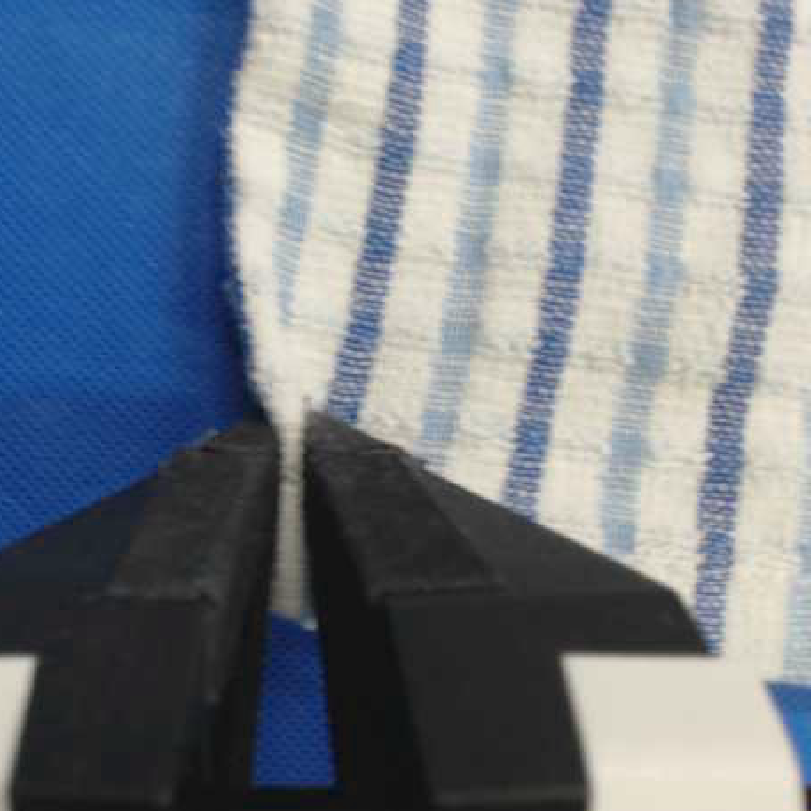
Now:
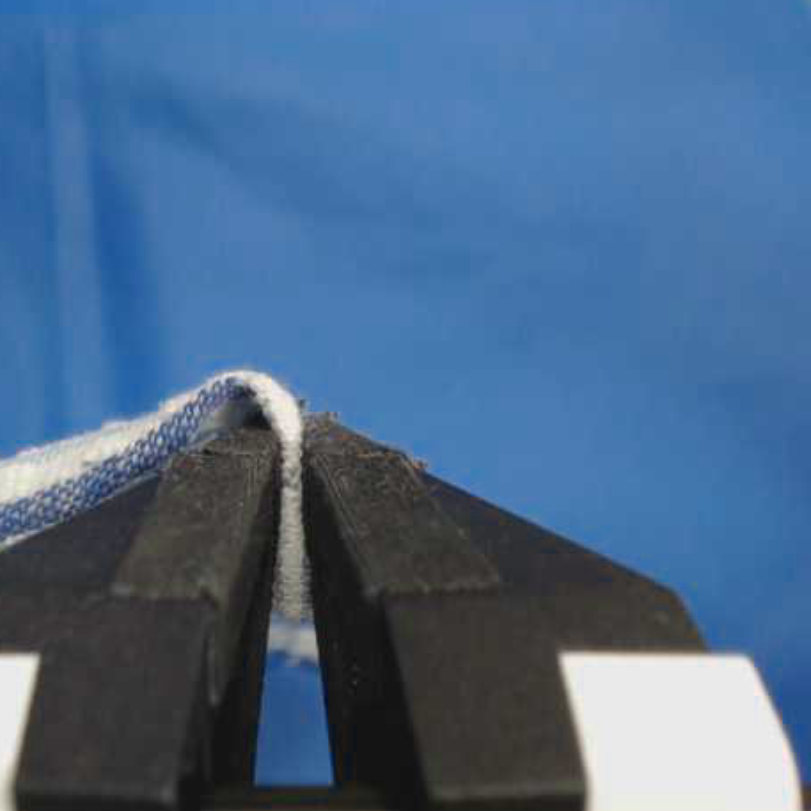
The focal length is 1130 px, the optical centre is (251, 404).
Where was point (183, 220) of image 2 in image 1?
out of view
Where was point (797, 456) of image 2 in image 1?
out of view
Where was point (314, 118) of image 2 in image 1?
out of view
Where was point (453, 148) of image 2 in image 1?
out of view
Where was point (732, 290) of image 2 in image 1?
out of view
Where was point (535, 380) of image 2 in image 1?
out of view
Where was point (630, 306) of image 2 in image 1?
out of view
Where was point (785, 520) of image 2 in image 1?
out of view
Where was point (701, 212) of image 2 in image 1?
out of view
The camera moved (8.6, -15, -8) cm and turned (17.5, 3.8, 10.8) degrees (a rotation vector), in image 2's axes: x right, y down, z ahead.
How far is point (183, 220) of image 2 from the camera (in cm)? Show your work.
Match in image 1: out of view, so can't triangulate
Depth: about 33.6 cm
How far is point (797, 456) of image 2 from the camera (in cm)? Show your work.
Match in image 1: out of view, so can't triangulate
Depth: about 33.2 cm
